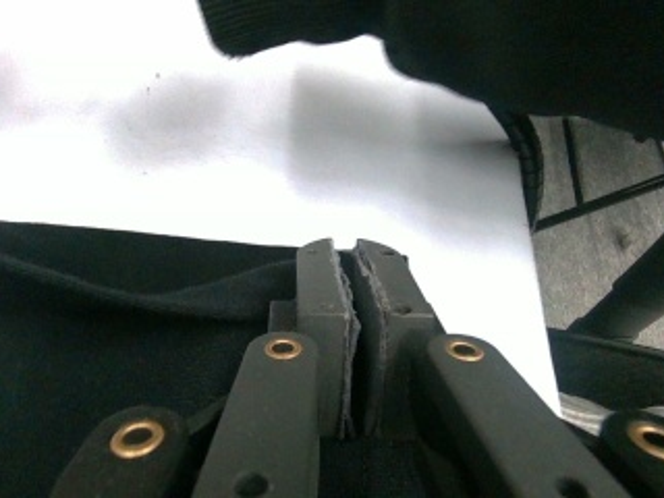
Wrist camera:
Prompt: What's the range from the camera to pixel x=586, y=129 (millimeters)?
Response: 1186 mm

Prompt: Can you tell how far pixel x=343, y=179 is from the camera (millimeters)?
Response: 186 mm

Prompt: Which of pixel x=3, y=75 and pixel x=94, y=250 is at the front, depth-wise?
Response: pixel x=94, y=250

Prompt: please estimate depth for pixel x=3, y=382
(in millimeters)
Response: 128 mm

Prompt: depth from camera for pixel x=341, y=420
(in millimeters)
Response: 85 mm

